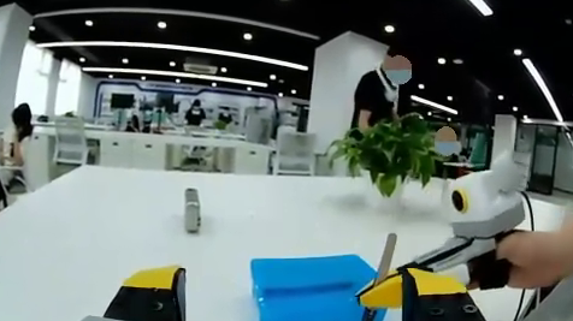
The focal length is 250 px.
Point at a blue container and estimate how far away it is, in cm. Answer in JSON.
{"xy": [305, 298], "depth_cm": 31.3}
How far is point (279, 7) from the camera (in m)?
3.223
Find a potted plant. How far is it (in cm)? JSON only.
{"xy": [394, 150], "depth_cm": 70.0}
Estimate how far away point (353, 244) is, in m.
0.520
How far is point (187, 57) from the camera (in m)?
4.704
